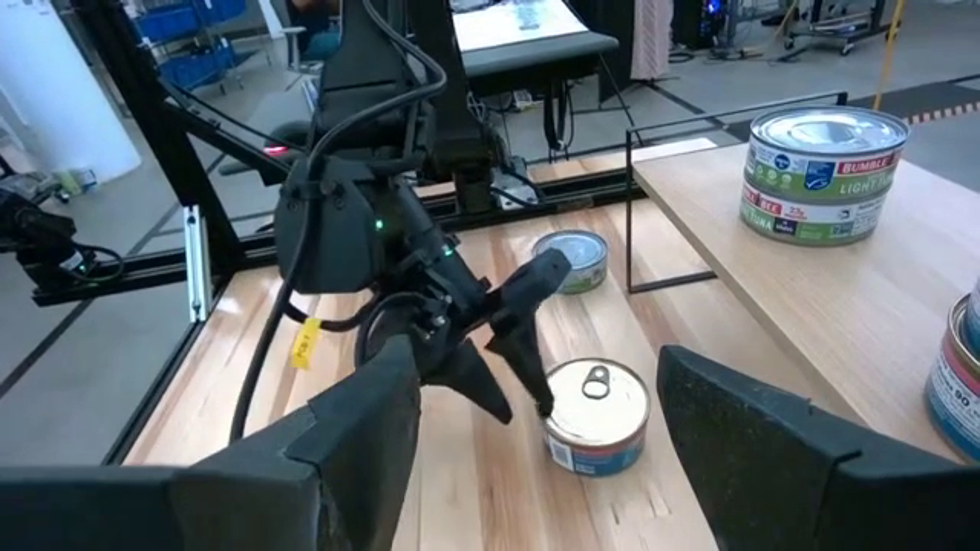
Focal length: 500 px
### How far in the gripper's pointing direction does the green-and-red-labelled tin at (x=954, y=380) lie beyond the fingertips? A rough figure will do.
7 centimetres

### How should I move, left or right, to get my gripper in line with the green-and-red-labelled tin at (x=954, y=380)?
right

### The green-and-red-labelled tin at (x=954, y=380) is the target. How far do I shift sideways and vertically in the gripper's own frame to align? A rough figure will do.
right 17 centimetres, then down 5 centimetres

